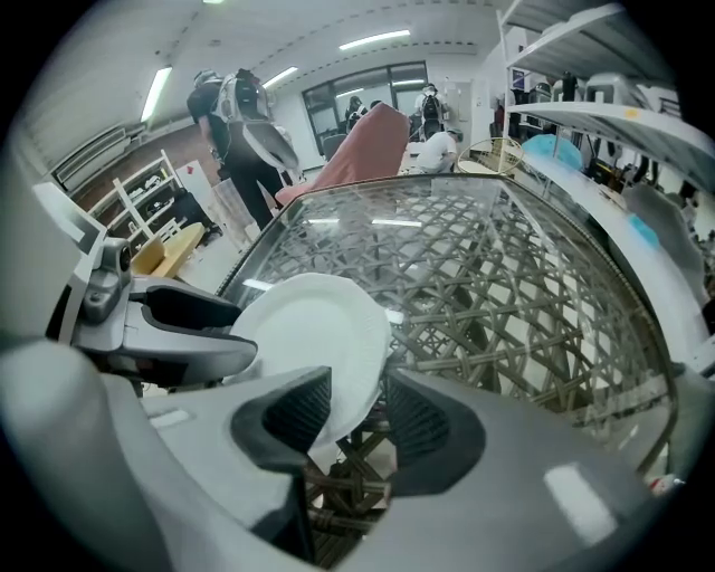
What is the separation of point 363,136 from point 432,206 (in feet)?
1.61

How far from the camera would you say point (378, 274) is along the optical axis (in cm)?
19.3

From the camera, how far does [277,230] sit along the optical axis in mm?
319

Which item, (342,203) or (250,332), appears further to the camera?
(342,203)

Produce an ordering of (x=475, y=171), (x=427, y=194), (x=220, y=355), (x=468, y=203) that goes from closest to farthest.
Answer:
(x=220, y=355)
(x=468, y=203)
(x=427, y=194)
(x=475, y=171)

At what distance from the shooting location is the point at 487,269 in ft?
0.55

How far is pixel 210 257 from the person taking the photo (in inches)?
80.32

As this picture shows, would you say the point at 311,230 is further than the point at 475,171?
No

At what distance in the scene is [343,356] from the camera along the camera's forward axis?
0.383ft

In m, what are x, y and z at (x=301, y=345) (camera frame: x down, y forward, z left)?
(0.050, 0.129, 0.048)

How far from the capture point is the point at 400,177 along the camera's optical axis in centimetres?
41.1

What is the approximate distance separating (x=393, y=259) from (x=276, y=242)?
218 mm

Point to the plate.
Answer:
(312, 336)

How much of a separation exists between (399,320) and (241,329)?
157 millimetres

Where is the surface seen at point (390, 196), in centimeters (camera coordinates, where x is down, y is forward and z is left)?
(-19.5, 33.8, -6.8)

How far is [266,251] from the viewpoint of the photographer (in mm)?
271

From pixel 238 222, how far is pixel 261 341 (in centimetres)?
161.6

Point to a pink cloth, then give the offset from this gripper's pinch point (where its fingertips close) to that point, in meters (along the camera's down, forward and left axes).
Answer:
(363, 150), offset (-0.594, 0.459, -0.023)

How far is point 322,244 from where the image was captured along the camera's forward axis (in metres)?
0.26
